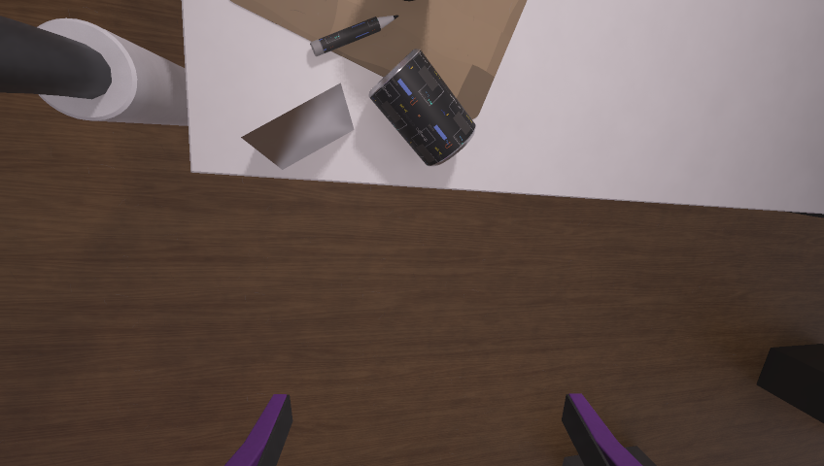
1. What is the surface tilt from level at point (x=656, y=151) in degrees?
0
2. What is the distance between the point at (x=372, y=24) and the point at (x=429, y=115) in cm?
12.3
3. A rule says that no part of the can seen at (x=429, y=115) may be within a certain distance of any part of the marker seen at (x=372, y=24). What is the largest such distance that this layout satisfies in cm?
3.8
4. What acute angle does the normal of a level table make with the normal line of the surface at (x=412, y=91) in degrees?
9
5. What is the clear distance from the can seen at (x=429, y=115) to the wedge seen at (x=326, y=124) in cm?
2.9
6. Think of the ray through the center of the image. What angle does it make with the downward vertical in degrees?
21
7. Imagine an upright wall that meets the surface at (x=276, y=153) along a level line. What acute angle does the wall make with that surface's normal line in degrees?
68
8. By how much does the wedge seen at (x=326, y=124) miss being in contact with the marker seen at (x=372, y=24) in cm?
4.3
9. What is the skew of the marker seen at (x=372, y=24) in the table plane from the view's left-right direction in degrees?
22
